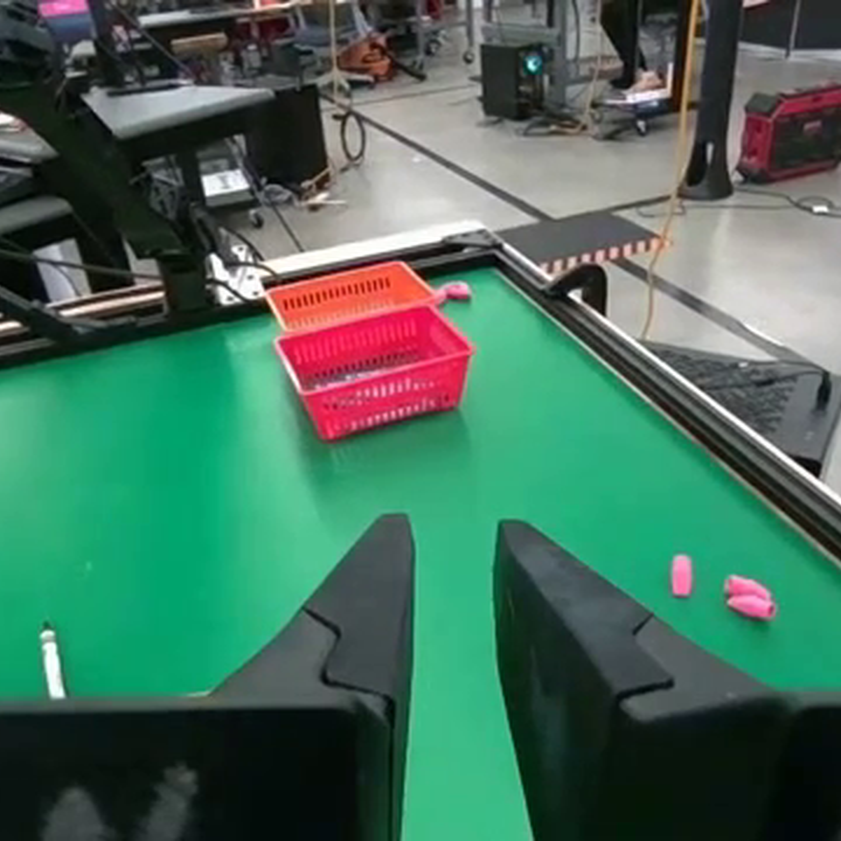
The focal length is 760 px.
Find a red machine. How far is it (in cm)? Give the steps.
Position in the image: (797, 131)
Opposite edges: (793, 91), (805, 174)
Apparent span = √((805 - 793)² + (174 - 91)²) = 84 px
Physical span ≈ 38.8 cm
Distance from the camera = focal length × physical span / apparent span = 760 × 38.8 / 84 = 351.0 cm
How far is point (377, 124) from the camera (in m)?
4.775
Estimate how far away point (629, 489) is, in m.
0.547
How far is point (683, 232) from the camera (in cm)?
303.2
